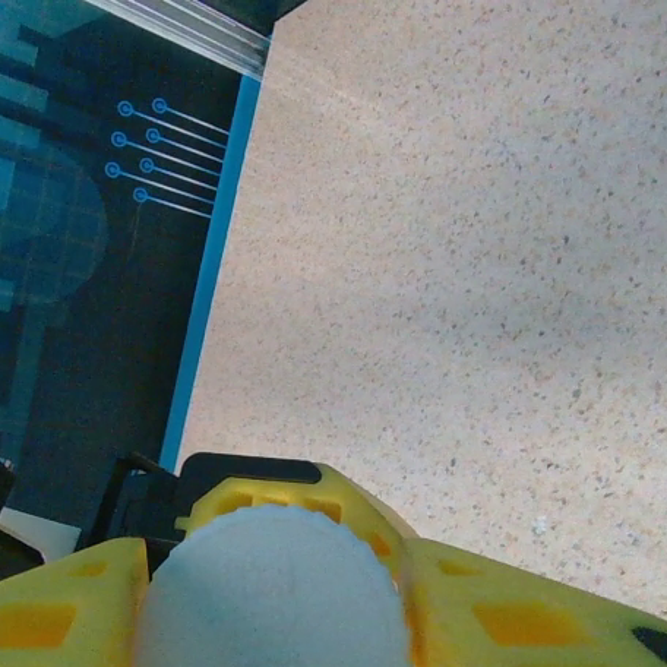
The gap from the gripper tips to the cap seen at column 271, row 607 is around 1 centimeter.
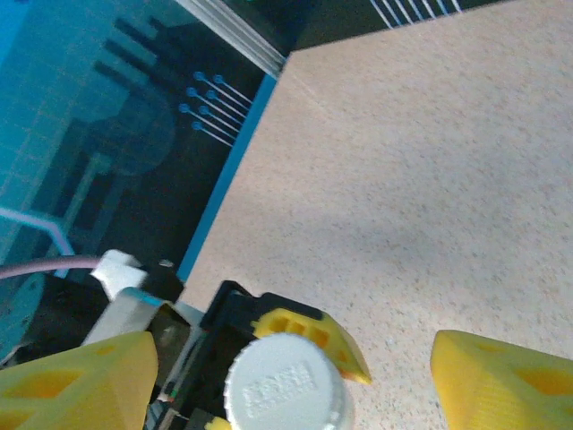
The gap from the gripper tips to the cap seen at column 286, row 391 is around 4 centimeters.
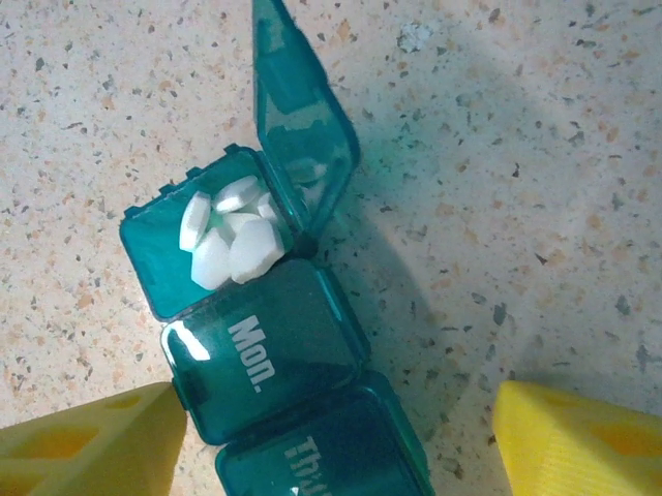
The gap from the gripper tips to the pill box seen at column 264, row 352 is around 2 centimeters.
